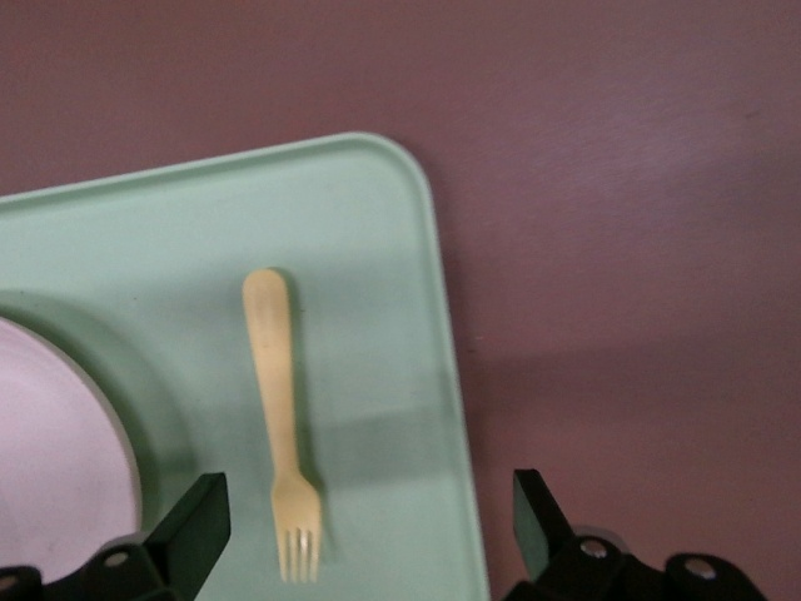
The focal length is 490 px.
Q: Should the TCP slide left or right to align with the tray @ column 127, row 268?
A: left
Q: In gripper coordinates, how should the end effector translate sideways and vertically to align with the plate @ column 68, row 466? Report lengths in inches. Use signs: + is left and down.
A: +6.6, +1.5
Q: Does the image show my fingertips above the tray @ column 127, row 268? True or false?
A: false
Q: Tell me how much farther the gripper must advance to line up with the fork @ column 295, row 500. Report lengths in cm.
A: 8.4
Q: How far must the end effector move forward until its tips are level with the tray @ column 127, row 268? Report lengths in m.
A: 0.089
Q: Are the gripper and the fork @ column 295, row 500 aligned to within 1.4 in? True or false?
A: false
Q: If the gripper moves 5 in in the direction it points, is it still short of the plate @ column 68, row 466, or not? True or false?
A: false
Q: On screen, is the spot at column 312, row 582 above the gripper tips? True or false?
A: false
